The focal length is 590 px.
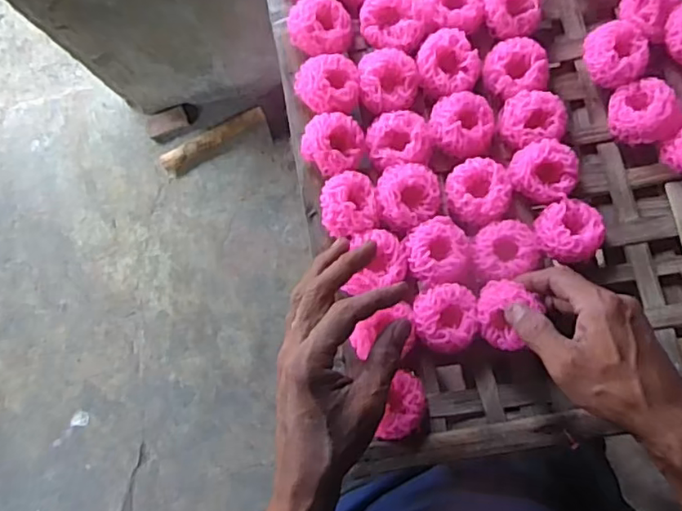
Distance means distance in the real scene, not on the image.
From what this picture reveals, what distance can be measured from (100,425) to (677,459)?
1.36m

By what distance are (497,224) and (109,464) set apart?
4.174 ft

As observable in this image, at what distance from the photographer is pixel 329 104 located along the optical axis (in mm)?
482

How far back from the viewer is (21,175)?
1.51m

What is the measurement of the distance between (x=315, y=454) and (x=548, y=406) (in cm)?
20.1

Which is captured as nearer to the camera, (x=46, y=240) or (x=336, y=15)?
(x=336, y=15)

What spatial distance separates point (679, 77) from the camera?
48.6cm

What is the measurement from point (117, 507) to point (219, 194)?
77.4 centimetres

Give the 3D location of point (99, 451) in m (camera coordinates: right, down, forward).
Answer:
(-0.571, 0.464, 1.421)

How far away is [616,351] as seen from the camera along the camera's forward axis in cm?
36.3

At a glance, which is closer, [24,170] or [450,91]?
[450,91]

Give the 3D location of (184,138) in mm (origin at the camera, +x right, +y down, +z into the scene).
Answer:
(-374, -282, 1452)

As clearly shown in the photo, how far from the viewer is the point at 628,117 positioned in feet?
1.53

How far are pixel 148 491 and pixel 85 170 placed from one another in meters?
0.78

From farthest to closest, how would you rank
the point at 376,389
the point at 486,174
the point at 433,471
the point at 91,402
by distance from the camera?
the point at 91,402
the point at 433,471
the point at 486,174
the point at 376,389

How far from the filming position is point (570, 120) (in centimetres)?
50.2

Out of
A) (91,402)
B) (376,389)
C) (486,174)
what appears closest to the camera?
(376,389)

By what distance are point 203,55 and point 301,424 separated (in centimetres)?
110.4

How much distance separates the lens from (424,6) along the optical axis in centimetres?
49.2

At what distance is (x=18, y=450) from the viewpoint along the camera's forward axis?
1450mm

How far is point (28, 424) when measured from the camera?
145.4 cm

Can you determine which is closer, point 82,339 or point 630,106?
point 630,106

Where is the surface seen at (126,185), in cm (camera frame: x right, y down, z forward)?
(-52.4, -17.1, 147.9)
